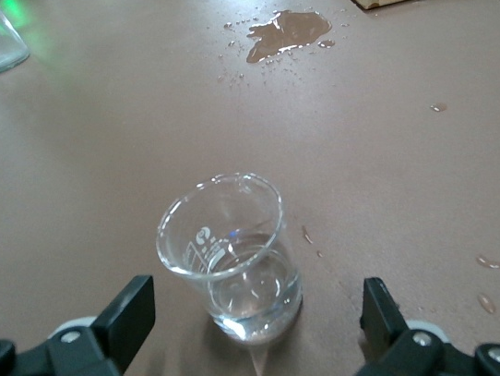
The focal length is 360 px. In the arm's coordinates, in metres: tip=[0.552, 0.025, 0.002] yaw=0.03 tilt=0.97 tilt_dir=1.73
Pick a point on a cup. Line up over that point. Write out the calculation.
Cup: at (222, 239)
Where the gripper would land: (261, 286)
Offset right in the picture ≈ -0.024 m
Offset up in the picture ≈ 0.034 m
Picture right, in the arm's axes = (cos(yaw), sin(yaw)) = (cos(0.03), sin(0.03)) = (1.000, 0.030)
Picture up, in the arm's axes = (-sin(yaw), cos(yaw)) = (-0.030, 1.000)
Move = offset right * picture right + offset up * picture up = -0.024 * (1.000, 0.030) + 0.034 * (-0.030, 1.000) = (-0.025, 0.033) m
Target = tip + move = (0.552, 0.025) + (-0.025, 0.033) = (0.527, 0.058) m
Length of the move = sqrt((-0.025)^2 + 0.033^2) = 0.041 m
Lined up to begin with (within 0.02 m)? 0.041 >= 0.02, so no
